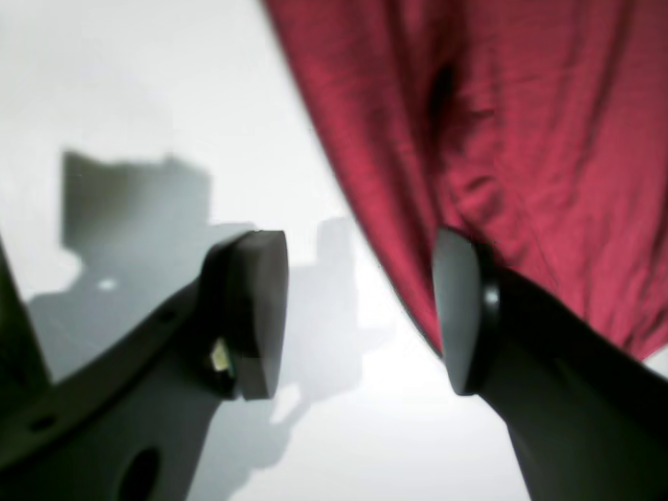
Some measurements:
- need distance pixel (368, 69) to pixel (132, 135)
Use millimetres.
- 98 mm
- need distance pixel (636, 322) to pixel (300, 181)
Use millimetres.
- 376 mm
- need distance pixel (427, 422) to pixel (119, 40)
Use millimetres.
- 236 mm
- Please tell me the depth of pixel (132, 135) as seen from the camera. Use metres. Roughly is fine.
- 0.13 m
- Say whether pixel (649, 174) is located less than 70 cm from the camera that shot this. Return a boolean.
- true
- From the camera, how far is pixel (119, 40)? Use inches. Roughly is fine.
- 5 in
